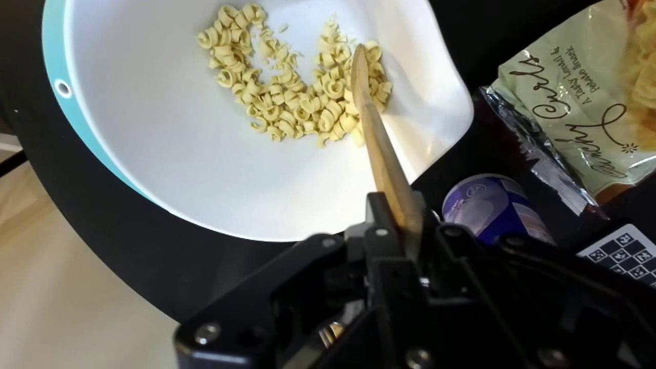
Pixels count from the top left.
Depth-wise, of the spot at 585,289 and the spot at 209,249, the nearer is the spot at 585,289.
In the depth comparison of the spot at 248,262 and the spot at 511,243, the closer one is the spot at 511,243.
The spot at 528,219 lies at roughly 16.0 inches from the camera.
